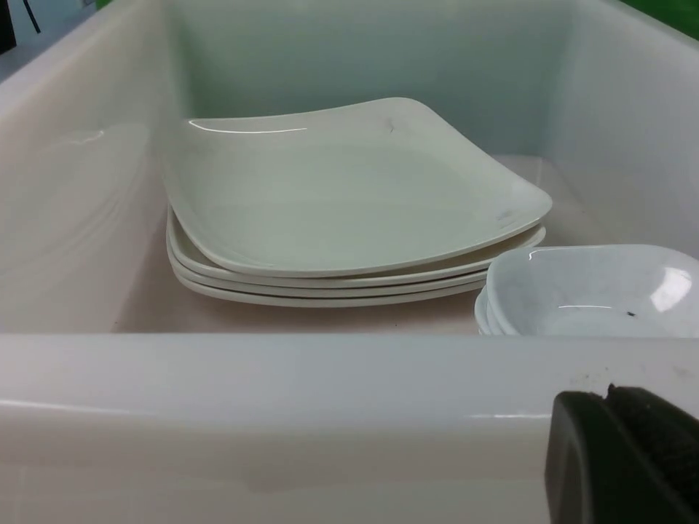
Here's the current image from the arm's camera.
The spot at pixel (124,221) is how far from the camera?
16.2 inches.
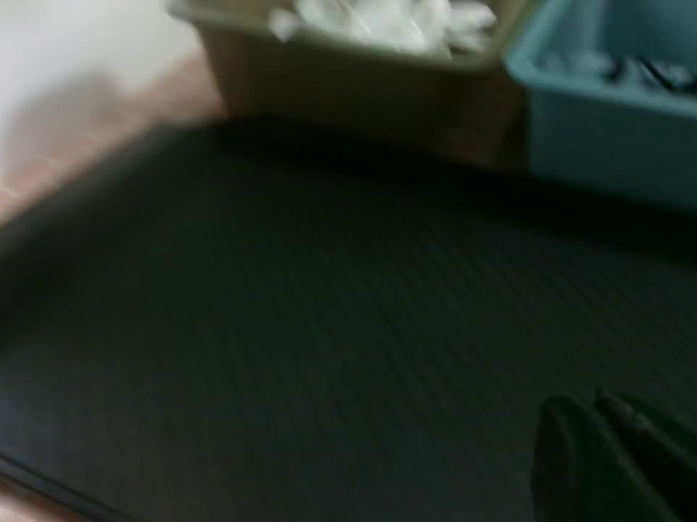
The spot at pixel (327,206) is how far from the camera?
16.6 inches.
